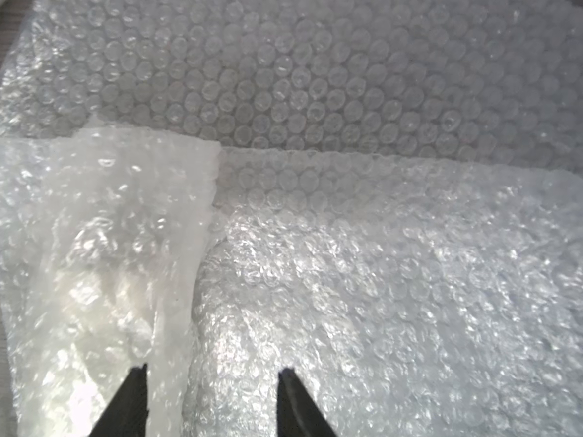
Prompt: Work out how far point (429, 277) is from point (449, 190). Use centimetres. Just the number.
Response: 4.0

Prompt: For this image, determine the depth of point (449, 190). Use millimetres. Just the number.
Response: 177

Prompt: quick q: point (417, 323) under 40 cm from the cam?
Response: Yes

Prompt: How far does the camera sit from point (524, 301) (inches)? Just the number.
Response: 7.3

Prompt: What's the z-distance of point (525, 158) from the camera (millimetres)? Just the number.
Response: 180

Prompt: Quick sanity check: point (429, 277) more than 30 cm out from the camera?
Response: No

